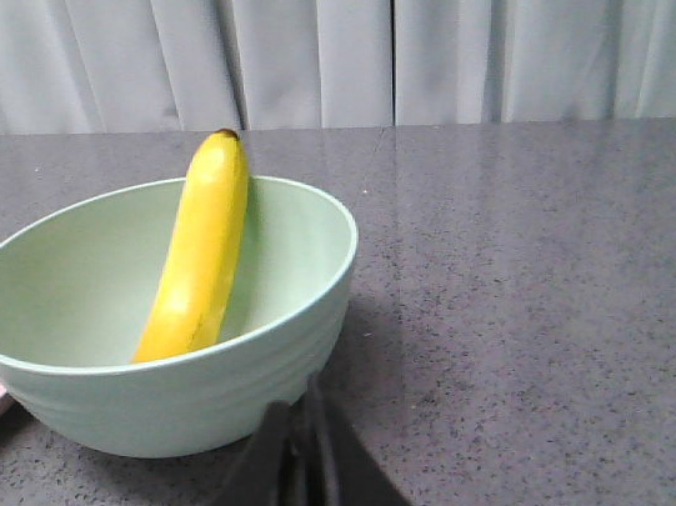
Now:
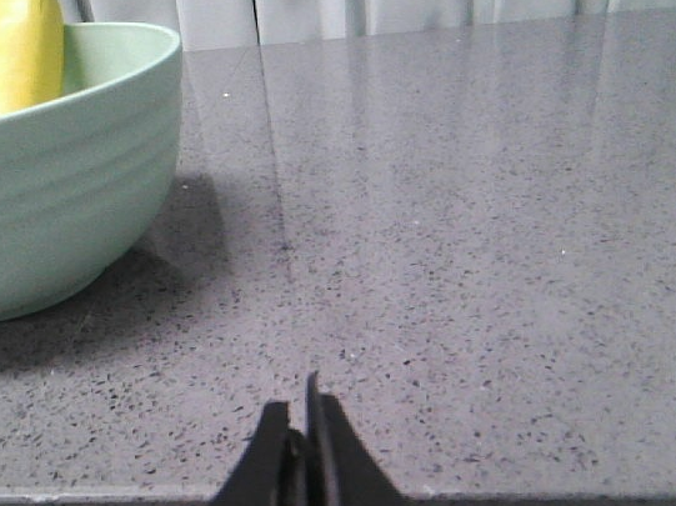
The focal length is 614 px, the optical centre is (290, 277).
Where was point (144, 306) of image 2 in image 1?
hidden
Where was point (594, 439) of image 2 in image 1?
out of view
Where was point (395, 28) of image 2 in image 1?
[532, 117]
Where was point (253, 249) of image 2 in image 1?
[397, 396]
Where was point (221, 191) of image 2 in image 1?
[365, 319]
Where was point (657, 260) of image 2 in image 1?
out of view
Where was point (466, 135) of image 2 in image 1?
[604, 277]
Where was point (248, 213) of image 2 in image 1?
[390, 349]
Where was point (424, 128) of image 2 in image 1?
[560, 261]
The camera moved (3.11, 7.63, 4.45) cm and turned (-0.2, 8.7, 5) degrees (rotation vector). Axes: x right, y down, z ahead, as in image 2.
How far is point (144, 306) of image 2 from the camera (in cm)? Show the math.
Match in image 1: hidden, so can't triangulate
Depth ≈ 27.1 cm
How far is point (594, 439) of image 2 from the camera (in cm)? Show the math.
Match in image 1: out of view, so can't triangulate
Depth ≈ 18.6 cm
